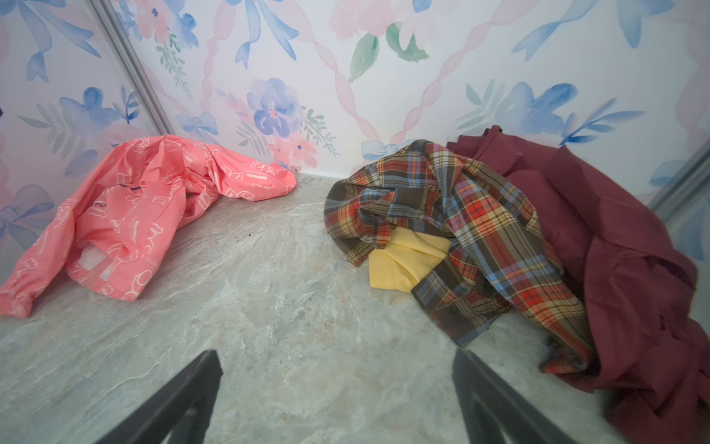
How far into the scene is the cloth @ (153, 215), counting from the camera in mm? 462 millimeters.
I want to know how far the cloth @ (153, 215) is from point (340, 159). Give it in mm. 421 millimeters.
Point (541, 411) is how far from the camera in mm? 292 millimeters.
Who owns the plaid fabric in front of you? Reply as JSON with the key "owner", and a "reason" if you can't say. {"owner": null, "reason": "The photo can't show who owns the plaid fabric."}
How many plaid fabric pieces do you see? One
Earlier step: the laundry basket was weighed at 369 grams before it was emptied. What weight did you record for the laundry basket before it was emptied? The laundry basket weighed 369 grams before it was emptied.
In terms of distance from the camera, does point (237, 88) exceed point (172, 249)? Return a boolean. True
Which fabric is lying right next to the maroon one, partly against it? The plaid fabric
